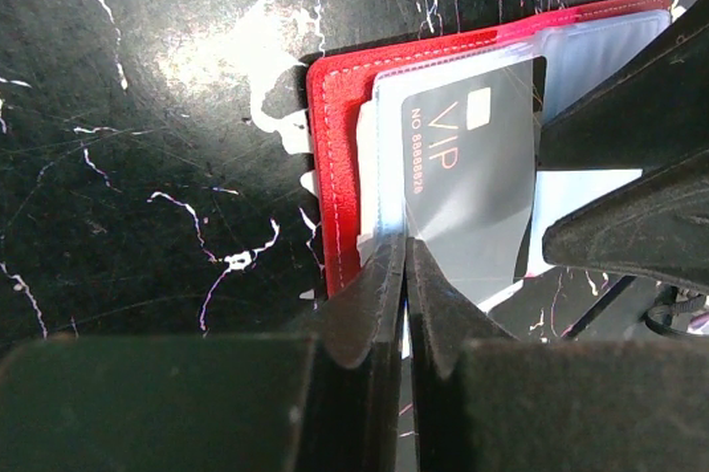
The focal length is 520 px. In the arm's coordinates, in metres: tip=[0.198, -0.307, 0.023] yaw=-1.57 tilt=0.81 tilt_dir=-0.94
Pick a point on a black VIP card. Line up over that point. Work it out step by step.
Black VIP card: pixel (468, 129)
Going straight down, the gripper lands at: (383, 236)
Gap right in the picture ≈ 0.022 m
Gap up in the picture ≈ 0.032 m
Picture right, in the arm's axes = (cos(yaw), sin(yaw)) = (cos(-1.57), sin(-1.57)) = (0.001, -1.000)
Picture up, in the arm's axes = (-sin(yaw), cos(yaw)) = (1.000, 0.001)
Move = gap right · picture right + gap up · picture up = 0.022 · (0.001, -1.000) + 0.032 · (1.000, 0.001) = (0.032, -0.022) m
Goal = tip + move = (0.198, -0.307) + (0.032, -0.022) = (0.230, -0.329) m
Length of the move = √(0.032² + (-0.022)²) = 0.039 m
Lined up before the move (within 0.02 m)? 0.039 ≥ 0.02, so no
